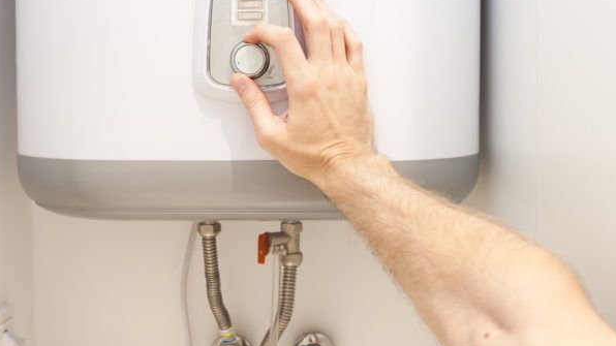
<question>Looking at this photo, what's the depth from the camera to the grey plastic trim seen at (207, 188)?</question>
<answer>Close to 86.9 centimetres.</answer>
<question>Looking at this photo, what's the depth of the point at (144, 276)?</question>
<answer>Close to 111.5 centimetres.</answer>
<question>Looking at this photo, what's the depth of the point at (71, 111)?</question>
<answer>Close to 87.5 centimetres.</answer>
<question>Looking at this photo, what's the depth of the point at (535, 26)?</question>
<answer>Close to 88.9 centimetres.</answer>
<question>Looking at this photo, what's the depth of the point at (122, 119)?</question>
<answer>Close to 86.8 centimetres.</answer>
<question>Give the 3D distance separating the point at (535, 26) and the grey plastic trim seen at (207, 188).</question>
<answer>Roughly 36.2 centimetres.</answer>
